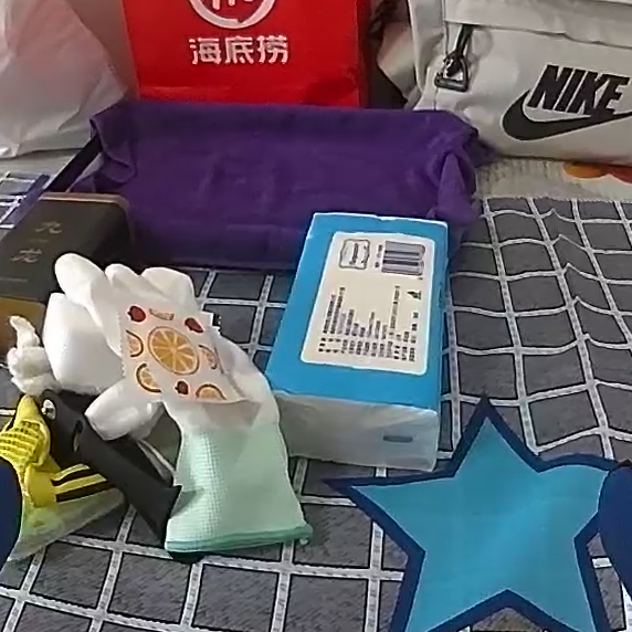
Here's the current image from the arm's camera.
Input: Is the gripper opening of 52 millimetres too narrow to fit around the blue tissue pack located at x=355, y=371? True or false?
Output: true
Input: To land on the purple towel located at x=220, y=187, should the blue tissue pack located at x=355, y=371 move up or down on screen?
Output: up
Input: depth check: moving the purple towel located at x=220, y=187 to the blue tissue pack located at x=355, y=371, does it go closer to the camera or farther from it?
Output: closer
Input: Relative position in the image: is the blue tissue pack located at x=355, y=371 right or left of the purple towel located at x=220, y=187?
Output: right
